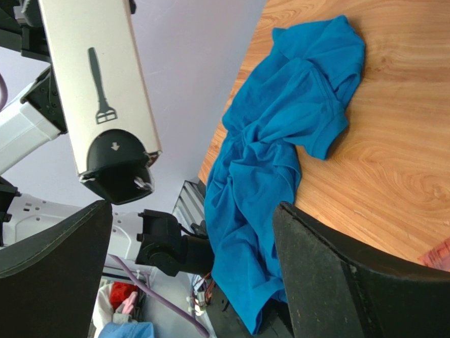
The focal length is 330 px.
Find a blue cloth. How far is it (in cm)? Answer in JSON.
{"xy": [284, 114], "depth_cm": 45.5}
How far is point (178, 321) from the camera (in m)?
0.647
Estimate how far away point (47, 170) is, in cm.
77.3
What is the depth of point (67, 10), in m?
0.118
